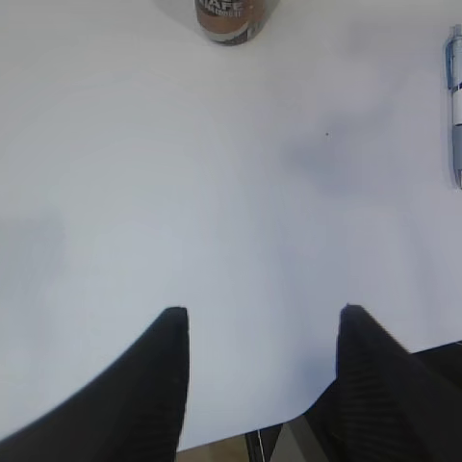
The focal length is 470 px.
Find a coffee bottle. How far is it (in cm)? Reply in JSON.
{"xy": [230, 21], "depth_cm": 37.3}
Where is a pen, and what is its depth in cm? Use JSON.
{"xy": [457, 48], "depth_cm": 41.8}
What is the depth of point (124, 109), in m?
0.397
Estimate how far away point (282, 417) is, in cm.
36.7
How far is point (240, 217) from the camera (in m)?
0.389
